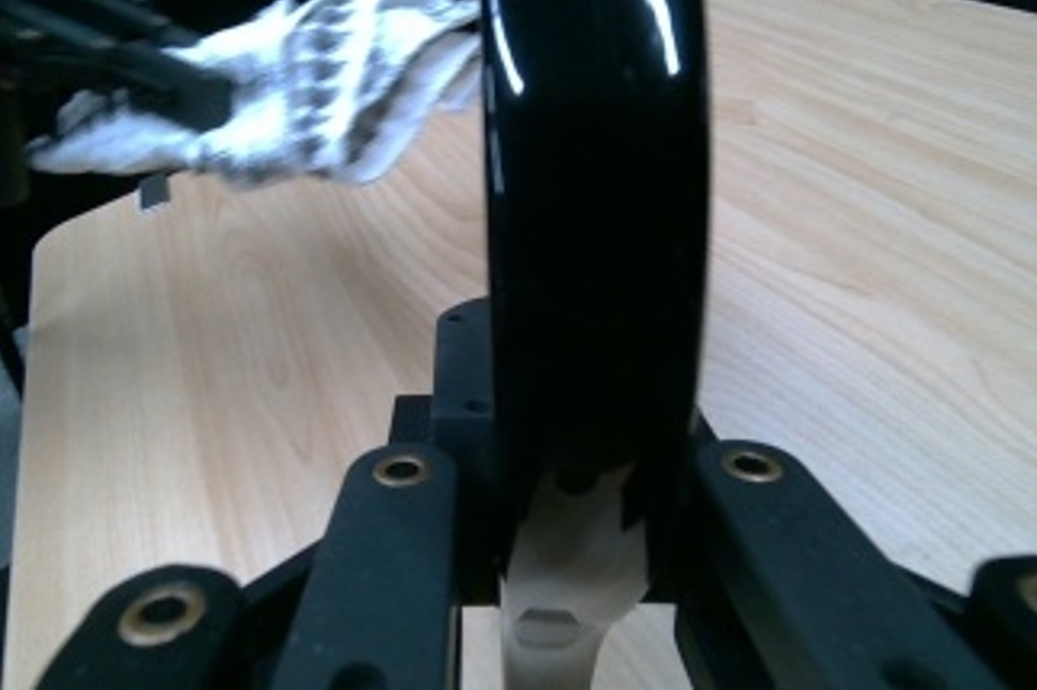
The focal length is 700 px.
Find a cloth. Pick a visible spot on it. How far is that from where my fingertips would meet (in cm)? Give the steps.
Where the fingertips would meet: pixel (529, 346), depth ≈ 11.2 cm
Cloth: pixel (345, 62), depth ≈ 24.4 cm
Forward = object depth − fingertip depth = 24.4 − 11.2 = 13.2 cm
Right of the fingertips ≈ -5.4 cm
Down from the fingertips ≈ -9.1 cm
Straight-line distance = √(forward² + right² + down²) = √(13.2² + (-5.4)² + (-9.1)²) = 16.9 cm
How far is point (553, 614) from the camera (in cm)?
7.3
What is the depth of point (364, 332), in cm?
33.6
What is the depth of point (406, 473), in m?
0.075
